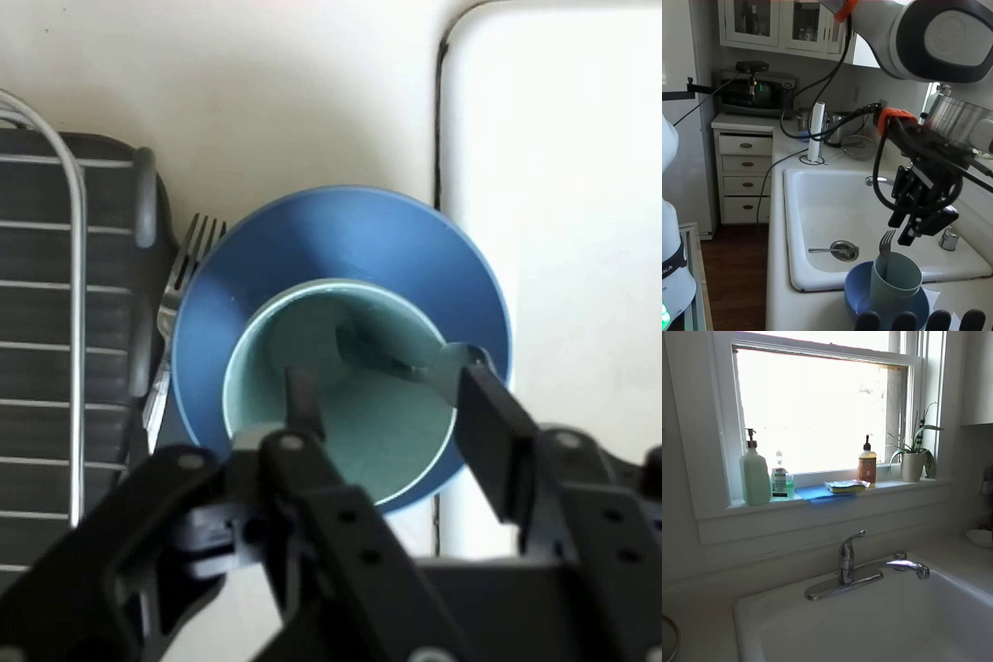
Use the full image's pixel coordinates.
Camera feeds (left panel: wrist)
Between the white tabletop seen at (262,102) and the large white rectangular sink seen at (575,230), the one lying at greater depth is the large white rectangular sink.
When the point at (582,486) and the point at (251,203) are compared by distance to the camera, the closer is the point at (582,486).
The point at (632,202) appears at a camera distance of 0.604 m.
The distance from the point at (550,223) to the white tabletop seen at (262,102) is 0.312 m.
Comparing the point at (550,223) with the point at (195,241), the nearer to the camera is the point at (195,241).
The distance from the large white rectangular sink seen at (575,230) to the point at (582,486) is 0.529 m.
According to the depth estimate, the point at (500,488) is 0.144 m from the camera.
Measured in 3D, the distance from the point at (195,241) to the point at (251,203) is 0.049 m.
